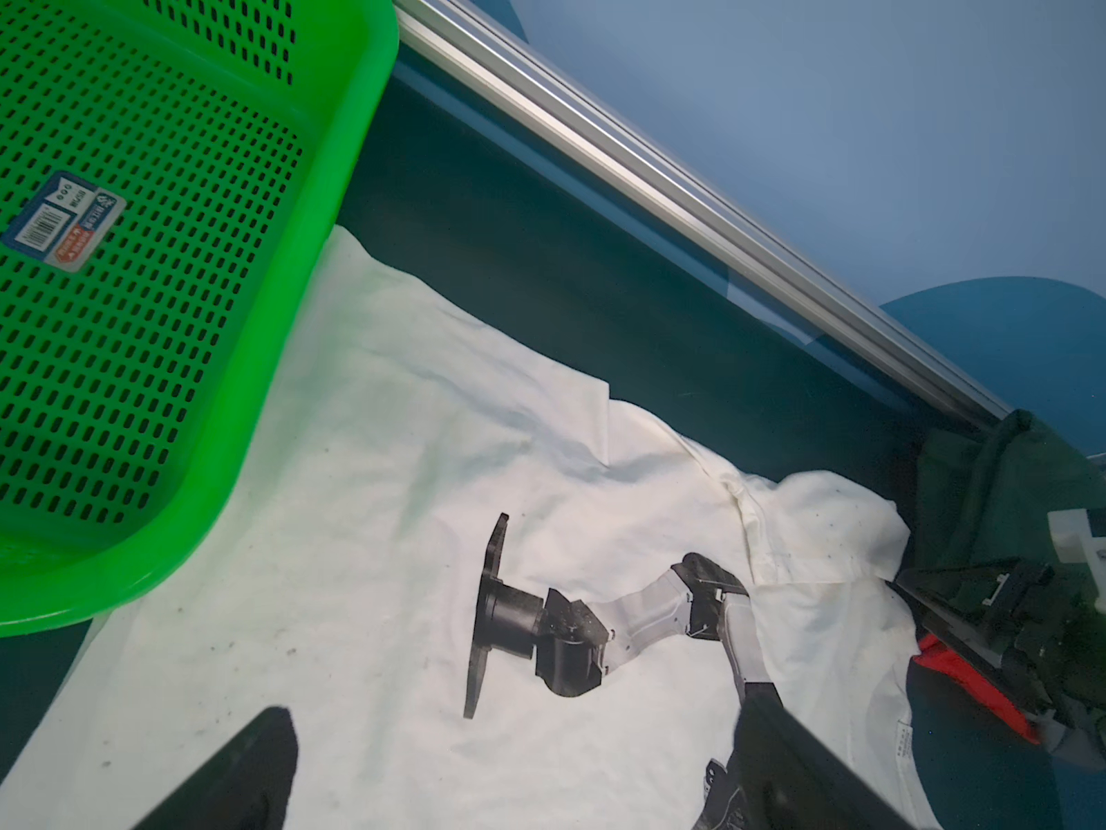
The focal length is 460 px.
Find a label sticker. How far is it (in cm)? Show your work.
Position in the image: (67, 217)
Edges: (36, 258), (91, 183)
Apparent span = √((91 − 36)² + (258 − 183)²) = 93 px
Actual span ≈ 5.0 cm
Distance = focal length × actual span / apparent span = 460 × 5.0 / 93 = 24.7 cm
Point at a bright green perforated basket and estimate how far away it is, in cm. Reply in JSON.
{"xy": [57, 402], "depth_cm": 23.2}
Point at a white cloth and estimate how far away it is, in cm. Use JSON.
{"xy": [422, 427], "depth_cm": 30.9}
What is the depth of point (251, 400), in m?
0.183
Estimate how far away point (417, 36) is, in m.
0.317
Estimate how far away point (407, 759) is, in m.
0.254
